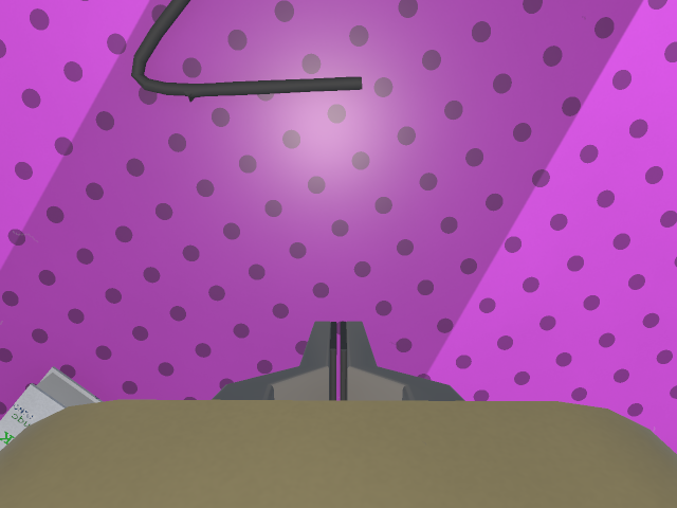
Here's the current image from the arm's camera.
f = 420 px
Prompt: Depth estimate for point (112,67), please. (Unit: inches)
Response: about 6.1 in

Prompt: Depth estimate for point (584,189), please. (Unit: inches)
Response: about 6.5 in

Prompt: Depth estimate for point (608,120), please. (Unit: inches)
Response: about 6.2 in

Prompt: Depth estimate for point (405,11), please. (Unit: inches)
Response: about 5.9 in

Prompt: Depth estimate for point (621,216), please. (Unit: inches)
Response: about 6.6 in

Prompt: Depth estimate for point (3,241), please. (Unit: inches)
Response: about 6.7 in

